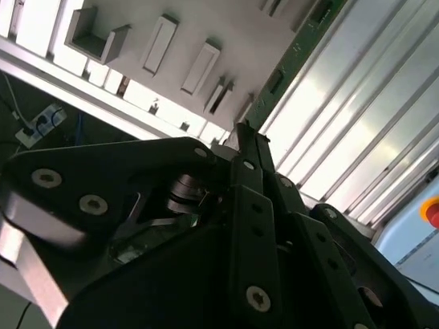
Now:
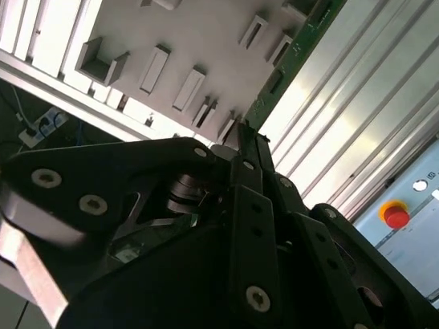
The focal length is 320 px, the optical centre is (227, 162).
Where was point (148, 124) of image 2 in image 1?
[153, 112]
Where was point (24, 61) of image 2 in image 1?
[6, 38]
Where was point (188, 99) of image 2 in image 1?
[199, 80]
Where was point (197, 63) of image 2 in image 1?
[210, 36]
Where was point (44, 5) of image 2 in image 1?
out of view
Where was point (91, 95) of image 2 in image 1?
[86, 79]
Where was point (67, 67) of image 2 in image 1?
[56, 45]
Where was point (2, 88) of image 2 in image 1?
out of view
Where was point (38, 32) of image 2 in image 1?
[22, 3]
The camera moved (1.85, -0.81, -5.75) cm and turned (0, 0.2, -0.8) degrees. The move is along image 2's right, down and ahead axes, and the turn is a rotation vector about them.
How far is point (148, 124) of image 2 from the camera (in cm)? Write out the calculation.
In image 1: (153, 112)
Lens distortion: small
Without the rotation = (153, 112) rotated by (0, -0.2, 0.8) degrees = (153, 111)
Parallax in y = 111 - 124 = -13 px
Pixels from centre = 111 - 162 = -51 px
Depth = (focal length * move down - pixels from centre * move ahead) / parallax = (320 * (-0.81) - (-51) * (-5.75)) / (-13) = (-259.2 - 293.25) / (-13) = -552.45 / (-13) = 42.5 cm
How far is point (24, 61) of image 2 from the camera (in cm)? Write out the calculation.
In image 1: (6, 38)
Lens distortion: small
Without the rotation = (6, 38) rotated by (0, -0.2, 0.8) degrees = (6, 35)
Parallax in y = 35 - 61 = -26 px
Pixels from centre = 35 - 162 = -127 px
Depth = (focal length * move down - pixels from centre * move ahead) / parallax = (320 * (-0.81) - (-127) * (-5.75)) / (-26) = (-259.2 - 730.25) / (-26) = -989.45 / (-26) = 38.1 cm
